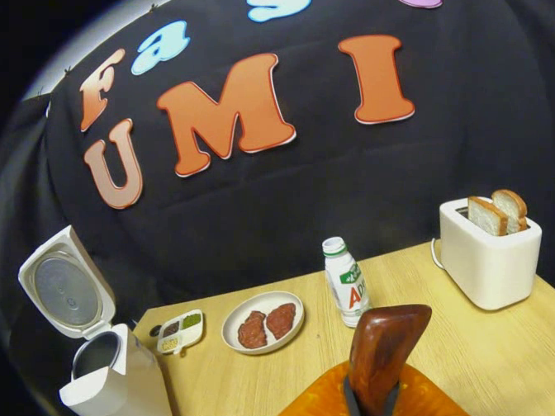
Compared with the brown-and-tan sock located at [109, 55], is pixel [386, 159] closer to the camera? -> The camera can't see the brown-and-tan sock from here.
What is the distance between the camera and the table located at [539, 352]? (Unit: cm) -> roughly 16.4cm
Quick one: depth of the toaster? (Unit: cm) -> roughly 27.3cm
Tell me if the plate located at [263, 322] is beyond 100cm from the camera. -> no
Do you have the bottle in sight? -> yes
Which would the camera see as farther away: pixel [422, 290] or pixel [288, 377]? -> pixel [422, 290]
